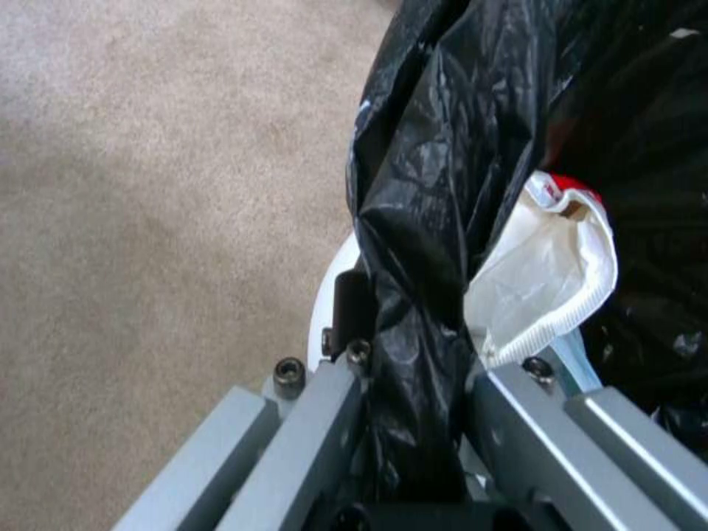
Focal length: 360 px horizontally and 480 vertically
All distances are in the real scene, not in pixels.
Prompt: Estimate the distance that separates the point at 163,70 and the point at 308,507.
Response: 0.782 meters

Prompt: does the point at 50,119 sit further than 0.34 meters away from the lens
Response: Yes

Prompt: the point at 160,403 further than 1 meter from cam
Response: No

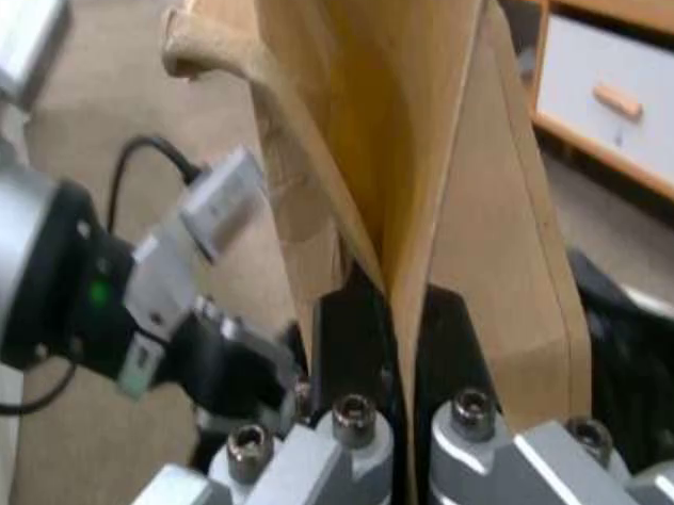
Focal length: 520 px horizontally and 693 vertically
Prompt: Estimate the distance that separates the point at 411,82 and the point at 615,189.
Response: 1.447 meters

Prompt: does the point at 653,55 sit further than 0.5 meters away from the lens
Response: Yes

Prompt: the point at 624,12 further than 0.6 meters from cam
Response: Yes

